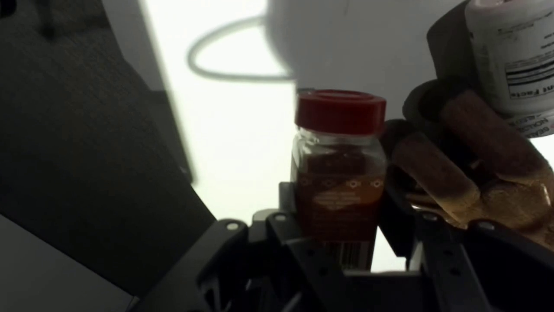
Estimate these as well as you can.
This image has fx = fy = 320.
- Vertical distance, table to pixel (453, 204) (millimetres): 62
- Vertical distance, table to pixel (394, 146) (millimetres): 25
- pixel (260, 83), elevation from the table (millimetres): 0
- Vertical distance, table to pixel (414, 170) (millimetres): 39
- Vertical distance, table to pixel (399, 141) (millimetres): 25
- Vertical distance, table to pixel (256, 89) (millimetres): 0
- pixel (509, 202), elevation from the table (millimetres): 69
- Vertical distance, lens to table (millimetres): 218
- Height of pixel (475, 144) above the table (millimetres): 39
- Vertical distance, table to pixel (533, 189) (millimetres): 67
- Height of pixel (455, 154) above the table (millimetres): 28
